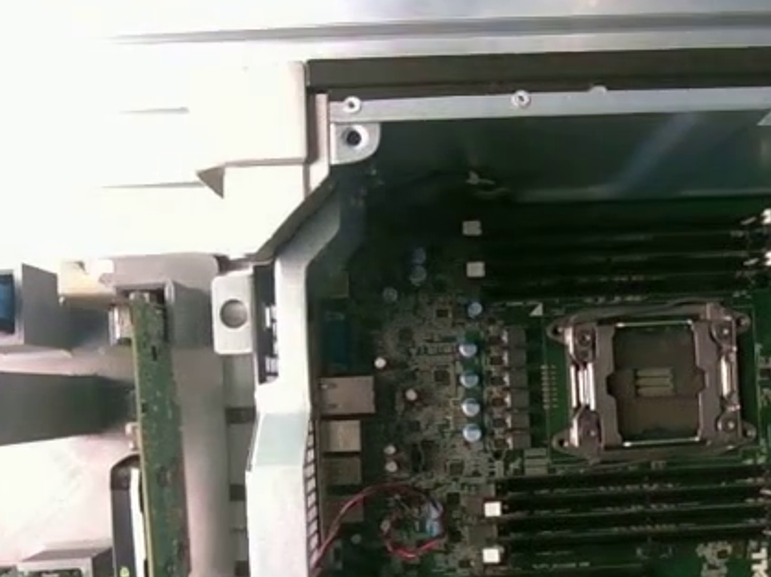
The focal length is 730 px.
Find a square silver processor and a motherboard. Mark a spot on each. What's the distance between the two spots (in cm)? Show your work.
Square silver processor: pixel (653, 369), depth ≈ 36.3 cm
Motherboard: pixel (589, 406), depth ≈ 35.8 cm
Gap across the image ≈ 3.8 cm
Depth gap = 36.3 − 35.8 = 0.5 cm
Distance = √(gap across the image² + depth gap²) = √(3.8² + 0.5²) = 3.8 cm
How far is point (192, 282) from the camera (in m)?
0.371
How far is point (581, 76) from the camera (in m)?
0.218
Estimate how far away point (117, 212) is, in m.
0.380
